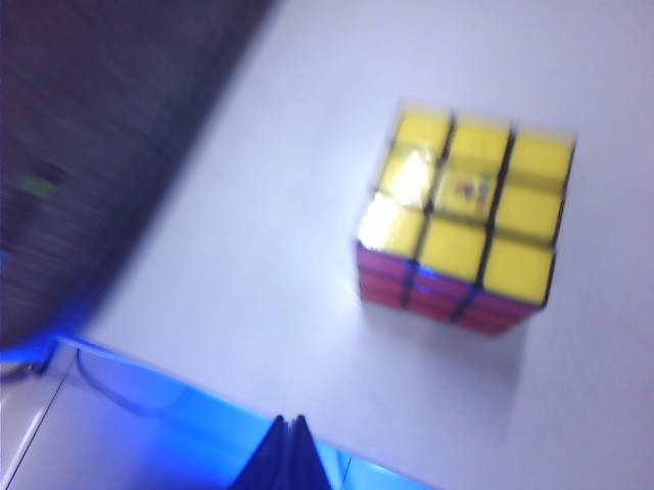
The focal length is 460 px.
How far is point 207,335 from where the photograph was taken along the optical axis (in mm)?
196

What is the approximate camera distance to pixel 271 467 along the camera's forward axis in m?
0.080

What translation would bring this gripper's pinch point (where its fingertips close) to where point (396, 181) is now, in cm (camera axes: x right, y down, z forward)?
(2.8, -5.6, 4.1)

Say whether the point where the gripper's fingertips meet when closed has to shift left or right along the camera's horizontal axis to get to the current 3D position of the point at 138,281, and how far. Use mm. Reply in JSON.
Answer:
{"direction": "left", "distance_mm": 78}

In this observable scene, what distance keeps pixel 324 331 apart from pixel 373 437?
0.146ft

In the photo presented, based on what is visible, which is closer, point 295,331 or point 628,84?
point 295,331

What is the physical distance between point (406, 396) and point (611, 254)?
10.3 cm

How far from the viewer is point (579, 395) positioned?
0.173m

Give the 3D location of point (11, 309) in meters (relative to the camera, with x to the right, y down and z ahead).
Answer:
(-0.123, 0.025, 0.178)

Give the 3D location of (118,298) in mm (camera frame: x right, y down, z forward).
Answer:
(-95, 24, 206)

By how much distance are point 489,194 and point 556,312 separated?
8.2 centimetres

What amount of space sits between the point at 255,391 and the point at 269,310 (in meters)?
0.033

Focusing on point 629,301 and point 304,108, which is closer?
point 629,301

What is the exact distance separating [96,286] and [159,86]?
0.099 metres

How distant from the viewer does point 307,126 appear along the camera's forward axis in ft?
0.765

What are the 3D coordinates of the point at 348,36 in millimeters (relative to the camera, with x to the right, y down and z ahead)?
(9, -113, 254)

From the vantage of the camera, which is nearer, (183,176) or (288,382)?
(288,382)

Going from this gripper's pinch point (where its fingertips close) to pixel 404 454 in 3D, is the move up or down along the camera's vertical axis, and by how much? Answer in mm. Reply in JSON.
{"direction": "down", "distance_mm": 41}

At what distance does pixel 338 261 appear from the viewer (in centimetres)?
20.3

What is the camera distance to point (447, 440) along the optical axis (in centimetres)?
17.2

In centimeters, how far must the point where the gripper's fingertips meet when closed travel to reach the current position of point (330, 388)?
9.0

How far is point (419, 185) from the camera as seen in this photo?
13.5cm

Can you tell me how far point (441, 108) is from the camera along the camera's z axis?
0.229 m

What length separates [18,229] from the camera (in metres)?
0.192

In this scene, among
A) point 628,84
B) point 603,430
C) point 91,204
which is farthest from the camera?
point 628,84

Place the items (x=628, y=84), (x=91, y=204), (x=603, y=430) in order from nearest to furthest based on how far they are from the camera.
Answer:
(x=603, y=430) → (x=91, y=204) → (x=628, y=84)

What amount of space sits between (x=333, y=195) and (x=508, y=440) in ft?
0.402
